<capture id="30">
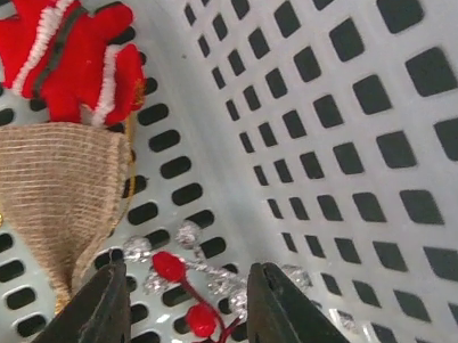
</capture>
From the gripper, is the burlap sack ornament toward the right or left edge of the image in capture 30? Left.
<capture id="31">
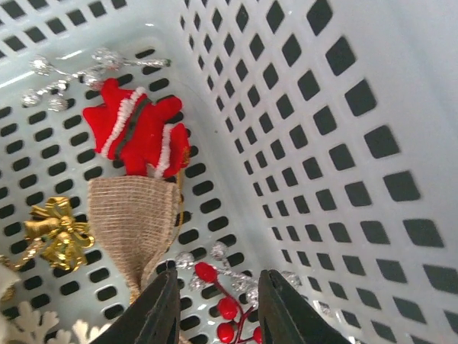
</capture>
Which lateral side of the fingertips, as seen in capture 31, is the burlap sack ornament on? Left.
